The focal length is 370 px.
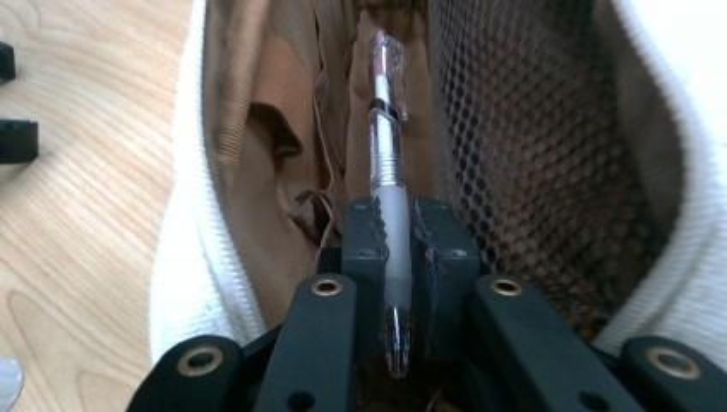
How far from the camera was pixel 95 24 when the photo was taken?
0.851 ft

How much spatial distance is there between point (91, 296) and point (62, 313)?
0.01m

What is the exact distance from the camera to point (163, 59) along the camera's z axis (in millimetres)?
233

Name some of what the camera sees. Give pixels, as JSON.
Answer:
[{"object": "pen", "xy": [388, 172]}, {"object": "mesh pocket", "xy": [515, 155]}, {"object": "open pencil case", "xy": [213, 172]}]

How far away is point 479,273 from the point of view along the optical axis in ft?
0.25

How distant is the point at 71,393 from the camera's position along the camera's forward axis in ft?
0.48

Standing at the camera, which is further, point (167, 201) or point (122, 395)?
point (167, 201)

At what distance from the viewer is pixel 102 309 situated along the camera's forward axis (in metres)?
0.16

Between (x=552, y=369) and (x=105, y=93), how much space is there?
0.27m

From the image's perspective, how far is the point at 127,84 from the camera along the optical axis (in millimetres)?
227

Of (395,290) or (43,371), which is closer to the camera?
(395,290)

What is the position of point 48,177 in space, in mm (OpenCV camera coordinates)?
(-170, -15, 201)

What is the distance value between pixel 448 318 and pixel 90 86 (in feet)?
0.86

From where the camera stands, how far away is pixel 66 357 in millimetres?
155

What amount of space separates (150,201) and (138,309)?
0.177ft

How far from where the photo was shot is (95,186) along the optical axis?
194 mm

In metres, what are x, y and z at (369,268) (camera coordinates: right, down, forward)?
(0.001, 0.013, 0.077)

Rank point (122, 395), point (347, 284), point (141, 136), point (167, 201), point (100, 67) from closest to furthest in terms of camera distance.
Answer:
point (347, 284)
point (122, 395)
point (167, 201)
point (141, 136)
point (100, 67)
